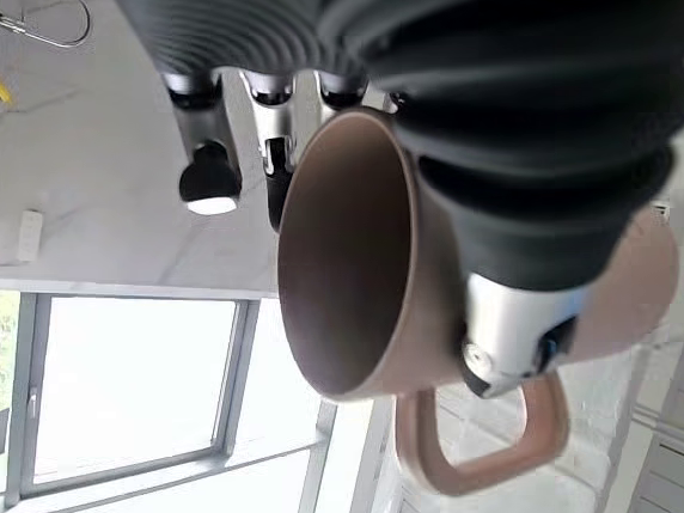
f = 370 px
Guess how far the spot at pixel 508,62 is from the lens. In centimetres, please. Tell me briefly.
About 5.2 cm.
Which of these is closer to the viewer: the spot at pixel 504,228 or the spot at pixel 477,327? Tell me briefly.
the spot at pixel 504,228
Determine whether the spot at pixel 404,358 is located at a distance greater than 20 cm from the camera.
No
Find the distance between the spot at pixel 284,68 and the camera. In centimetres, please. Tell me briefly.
It's 8.7 cm away.
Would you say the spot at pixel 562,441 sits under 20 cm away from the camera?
Yes
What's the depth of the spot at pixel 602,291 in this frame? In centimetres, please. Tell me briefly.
It's roughly 11.0 cm from the lens.
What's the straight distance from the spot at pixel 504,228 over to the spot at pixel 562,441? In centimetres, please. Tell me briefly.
11.9 cm or so.
